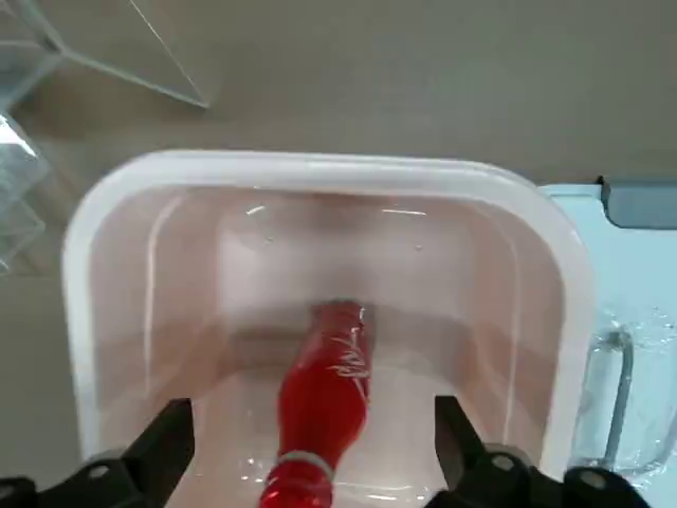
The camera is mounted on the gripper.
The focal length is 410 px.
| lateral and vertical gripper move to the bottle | right by 0.0 in; down by 0.9 in |
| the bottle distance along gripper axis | 1.8 in |
